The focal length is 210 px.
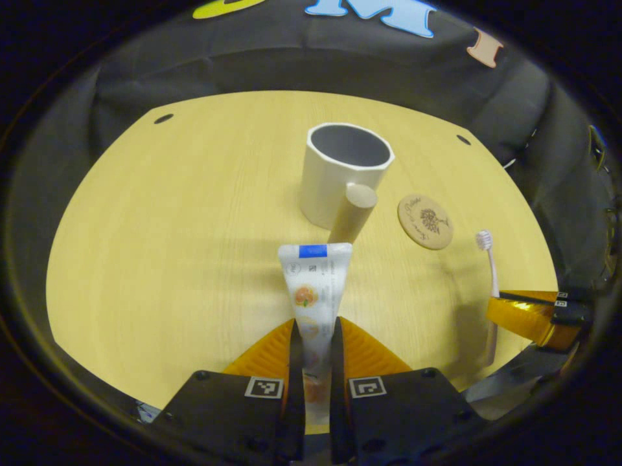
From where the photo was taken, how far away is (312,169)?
0.193 meters

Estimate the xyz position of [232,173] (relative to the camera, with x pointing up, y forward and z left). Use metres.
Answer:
(0.105, 0.294, 0.121)

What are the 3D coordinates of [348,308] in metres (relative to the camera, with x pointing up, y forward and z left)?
(-0.093, 0.210, -0.041)

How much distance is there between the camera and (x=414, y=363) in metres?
0.175

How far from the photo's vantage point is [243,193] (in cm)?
27.5

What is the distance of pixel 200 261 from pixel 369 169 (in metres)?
0.215

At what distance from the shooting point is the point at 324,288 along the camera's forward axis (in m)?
0.127

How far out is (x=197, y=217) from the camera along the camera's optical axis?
24.8 centimetres

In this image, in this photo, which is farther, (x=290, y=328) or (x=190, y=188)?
(x=190, y=188)

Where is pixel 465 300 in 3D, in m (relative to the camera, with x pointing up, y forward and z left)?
(-0.107, 0.220, -0.220)

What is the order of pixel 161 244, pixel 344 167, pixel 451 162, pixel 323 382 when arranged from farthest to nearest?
pixel 451 162, pixel 161 244, pixel 344 167, pixel 323 382

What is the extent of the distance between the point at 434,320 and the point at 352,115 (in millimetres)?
525

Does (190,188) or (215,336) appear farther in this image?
(190,188)

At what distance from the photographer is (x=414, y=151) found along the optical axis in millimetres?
383

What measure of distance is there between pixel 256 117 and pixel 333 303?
0.467 m

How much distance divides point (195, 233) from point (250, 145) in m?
0.209

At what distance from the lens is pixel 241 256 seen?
0.229 m

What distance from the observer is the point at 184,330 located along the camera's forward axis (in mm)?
175

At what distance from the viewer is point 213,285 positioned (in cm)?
20.7

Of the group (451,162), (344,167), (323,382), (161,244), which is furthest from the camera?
(451,162)

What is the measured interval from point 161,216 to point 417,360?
402mm

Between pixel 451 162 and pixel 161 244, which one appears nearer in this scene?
pixel 161 244

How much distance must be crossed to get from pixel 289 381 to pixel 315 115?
1.727ft
